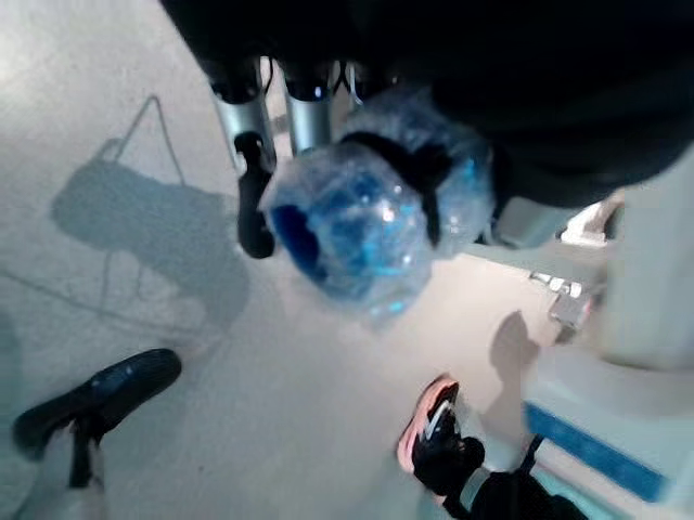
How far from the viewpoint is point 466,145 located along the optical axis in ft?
0.24

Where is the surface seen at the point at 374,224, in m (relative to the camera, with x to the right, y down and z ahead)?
(0.004, -0.011, 0.071)

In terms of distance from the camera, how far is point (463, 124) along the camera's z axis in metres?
0.07

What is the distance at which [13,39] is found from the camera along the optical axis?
352 mm

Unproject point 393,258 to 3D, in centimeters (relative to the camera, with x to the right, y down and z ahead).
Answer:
(0.9, -0.5, 7.4)

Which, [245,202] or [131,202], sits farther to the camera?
[131,202]

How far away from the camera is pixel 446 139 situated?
0.242ft

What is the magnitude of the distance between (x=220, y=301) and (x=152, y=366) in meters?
0.13

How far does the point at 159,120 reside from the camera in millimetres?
443

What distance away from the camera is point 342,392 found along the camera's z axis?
74.7cm

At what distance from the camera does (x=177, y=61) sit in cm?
43.8

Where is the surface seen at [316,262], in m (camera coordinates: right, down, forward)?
(-0.009, -0.004, 0.076)

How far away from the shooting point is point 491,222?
9.0cm

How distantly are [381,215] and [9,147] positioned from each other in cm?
50.5

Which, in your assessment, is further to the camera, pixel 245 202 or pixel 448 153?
pixel 245 202

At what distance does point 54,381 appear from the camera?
0.44 m

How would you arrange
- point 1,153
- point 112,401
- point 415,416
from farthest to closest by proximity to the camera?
point 415,416 → point 112,401 → point 1,153

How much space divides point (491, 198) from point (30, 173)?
0.51 meters

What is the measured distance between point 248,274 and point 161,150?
21.3cm

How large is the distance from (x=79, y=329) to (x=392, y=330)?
57.8 centimetres

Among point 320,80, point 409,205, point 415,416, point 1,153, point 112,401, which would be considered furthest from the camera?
point 415,416

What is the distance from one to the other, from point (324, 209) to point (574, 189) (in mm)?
51

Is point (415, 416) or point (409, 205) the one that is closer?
point (409, 205)
